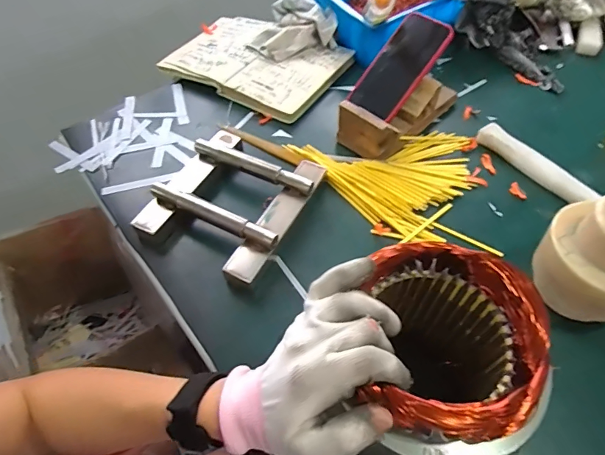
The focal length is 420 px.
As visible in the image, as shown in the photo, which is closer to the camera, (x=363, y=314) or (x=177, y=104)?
(x=363, y=314)

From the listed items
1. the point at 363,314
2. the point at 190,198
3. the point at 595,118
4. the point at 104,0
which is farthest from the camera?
the point at 104,0

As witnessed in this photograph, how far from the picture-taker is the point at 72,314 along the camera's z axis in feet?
3.47

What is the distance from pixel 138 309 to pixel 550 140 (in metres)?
0.97

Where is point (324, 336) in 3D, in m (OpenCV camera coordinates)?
(0.013, 0.067, 0.259)

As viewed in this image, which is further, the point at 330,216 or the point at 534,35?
the point at 534,35

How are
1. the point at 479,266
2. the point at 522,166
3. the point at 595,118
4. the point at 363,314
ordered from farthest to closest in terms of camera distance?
the point at 595,118
the point at 522,166
the point at 479,266
the point at 363,314

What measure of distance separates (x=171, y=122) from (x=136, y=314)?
61.5cm

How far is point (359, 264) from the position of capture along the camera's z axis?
0.28 m

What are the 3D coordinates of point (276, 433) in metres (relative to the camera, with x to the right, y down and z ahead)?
(-0.016, 0.129, 0.262)

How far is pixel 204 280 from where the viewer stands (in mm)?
489

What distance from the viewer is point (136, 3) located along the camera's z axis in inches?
54.43

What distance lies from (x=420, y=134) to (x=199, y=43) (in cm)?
42.8

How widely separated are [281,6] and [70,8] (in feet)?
3.04

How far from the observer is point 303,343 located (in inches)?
10.43

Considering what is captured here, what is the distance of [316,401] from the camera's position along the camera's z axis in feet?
0.81

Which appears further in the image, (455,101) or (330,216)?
(455,101)

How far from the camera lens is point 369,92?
633 mm

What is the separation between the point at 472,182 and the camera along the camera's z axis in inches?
22.51

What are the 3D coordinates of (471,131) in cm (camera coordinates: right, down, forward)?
(25.6, -14.6, 63.7)

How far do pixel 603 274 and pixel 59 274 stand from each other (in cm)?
102.7

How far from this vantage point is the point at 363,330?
25.4 cm

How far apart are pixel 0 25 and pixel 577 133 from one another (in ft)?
5.03
